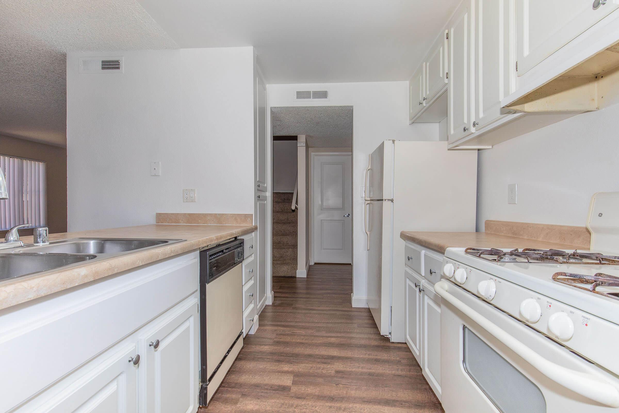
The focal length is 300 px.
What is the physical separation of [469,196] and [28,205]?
762 cm

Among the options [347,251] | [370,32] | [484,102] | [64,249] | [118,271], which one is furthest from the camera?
[347,251]

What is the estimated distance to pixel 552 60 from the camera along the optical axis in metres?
1.07

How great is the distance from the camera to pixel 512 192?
6.20 ft

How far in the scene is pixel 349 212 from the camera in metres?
5.54

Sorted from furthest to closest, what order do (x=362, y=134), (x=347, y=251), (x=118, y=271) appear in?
1. (x=347, y=251)
2. (x=362, y=134)
3. (x=118, y=271)

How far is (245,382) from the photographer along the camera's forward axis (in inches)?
70.7

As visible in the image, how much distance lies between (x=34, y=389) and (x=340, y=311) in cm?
263

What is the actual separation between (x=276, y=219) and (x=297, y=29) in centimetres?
303

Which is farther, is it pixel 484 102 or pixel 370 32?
pixel 370 32

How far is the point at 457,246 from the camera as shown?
138 cm

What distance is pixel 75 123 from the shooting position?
2549mm

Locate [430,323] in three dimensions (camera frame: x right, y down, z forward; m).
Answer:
(0.65, 0.63, 1.64)

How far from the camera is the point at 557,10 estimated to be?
1.05 metres

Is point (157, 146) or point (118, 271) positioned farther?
point (157, 146)

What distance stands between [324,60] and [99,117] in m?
1.98

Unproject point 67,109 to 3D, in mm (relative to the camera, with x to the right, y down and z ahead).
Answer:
(-2027, -814, 2549)

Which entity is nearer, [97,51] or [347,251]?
[97,51]

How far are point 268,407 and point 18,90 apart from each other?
4.24 meters

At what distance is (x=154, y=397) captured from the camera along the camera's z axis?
107cm

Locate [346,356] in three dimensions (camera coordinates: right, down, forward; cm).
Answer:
(26, 104, 211)

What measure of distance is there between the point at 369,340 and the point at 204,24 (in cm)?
264

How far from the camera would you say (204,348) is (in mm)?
1474
